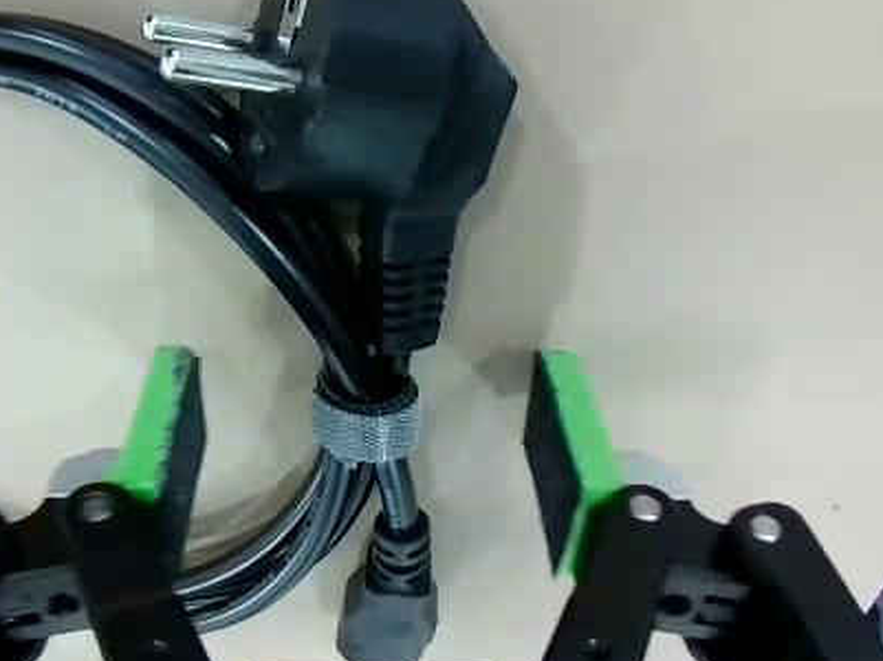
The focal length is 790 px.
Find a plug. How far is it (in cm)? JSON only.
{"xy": [377, 91], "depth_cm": 10.4}
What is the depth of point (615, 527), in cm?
9.9
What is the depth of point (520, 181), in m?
0.138
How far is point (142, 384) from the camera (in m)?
0.163
